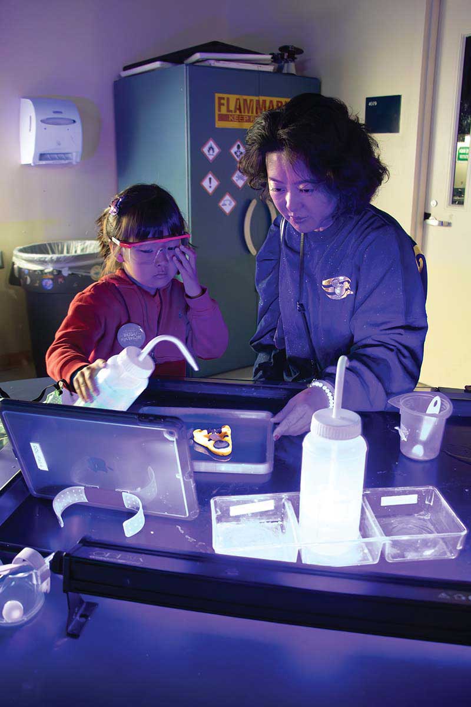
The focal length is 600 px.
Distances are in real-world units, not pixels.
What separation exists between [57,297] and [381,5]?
245cm

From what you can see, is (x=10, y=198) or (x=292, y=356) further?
(x=10, y=198)

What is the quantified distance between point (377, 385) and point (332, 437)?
514 millimetres

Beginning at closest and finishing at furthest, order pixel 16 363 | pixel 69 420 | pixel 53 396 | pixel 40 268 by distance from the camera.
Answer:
pixel 69 420 → pixel 53 396 → pixel 40 268 → pixel 16 363

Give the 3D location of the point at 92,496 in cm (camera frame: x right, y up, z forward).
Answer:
(-21, -21, 88)

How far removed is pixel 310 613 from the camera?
0.67 m

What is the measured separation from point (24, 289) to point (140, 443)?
293 centimetres

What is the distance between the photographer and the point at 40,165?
3791mm

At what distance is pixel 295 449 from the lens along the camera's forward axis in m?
1.03

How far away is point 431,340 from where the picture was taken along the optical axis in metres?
3.60

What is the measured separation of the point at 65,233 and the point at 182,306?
2528mm

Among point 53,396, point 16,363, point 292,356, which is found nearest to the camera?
point 53,396

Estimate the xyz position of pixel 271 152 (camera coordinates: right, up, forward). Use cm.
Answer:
(8, 45, 135)

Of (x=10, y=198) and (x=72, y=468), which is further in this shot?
(x=10, y=198)

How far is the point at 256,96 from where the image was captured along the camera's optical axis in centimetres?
352

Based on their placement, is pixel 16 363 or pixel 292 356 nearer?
pixel 292 356

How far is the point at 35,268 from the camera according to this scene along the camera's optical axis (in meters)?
3.33

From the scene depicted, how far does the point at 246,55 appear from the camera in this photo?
3.44 metres

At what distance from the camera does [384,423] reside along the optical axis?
115 cm

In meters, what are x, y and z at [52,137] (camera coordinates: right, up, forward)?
(-1.08, 1.27, 3.56)

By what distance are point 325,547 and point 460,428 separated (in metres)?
0.49

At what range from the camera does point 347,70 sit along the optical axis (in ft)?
12.1

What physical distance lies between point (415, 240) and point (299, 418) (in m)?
2.77
